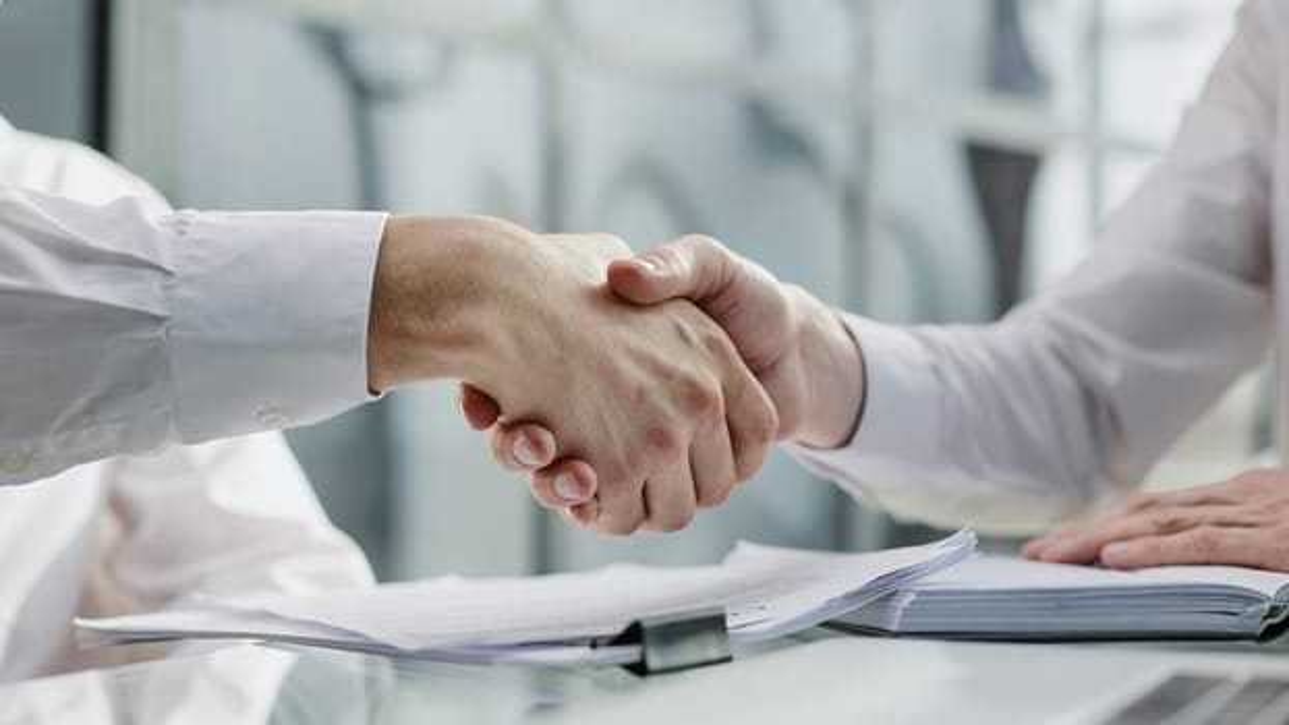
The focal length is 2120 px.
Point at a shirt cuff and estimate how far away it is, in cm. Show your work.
Position in the image: (270, 317)
Opposite edges: (204, 440), (326, 212)
Apparent size = √((326 - 204)² + (440 - 212)²) = 259 px
Physical size ≈ 9.0 cm
Depth = focal length · physical size / apparent size = 2120 · 9.0 / 259 = 73.7 cm
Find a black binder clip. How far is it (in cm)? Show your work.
Position in the image: (678, 641)
Opposite edges: (610, 643), (728, 634)
Apparent size = √((728 - 610)² + (643 - 634)²) = 118 px
Physical size ≈ 3.6 cm
Depth = focal length · physical size / apparent size = 2120 · 3.6 / 118 = 64.7 cm
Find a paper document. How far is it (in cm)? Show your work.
Position in the image: (556, 605)
Opposite edges: (90, 636), (972, 549)
Apparent size = √((972 - 90)² + (636 - 549)²) = 886 px
Physical size ≈ 29.8 cm
Depth = focal length · physical size / apparent size = 2120 · 29.8 / 886 = 71.3 cm
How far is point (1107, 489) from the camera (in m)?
1.037
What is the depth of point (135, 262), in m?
0.730
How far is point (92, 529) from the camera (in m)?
0.972
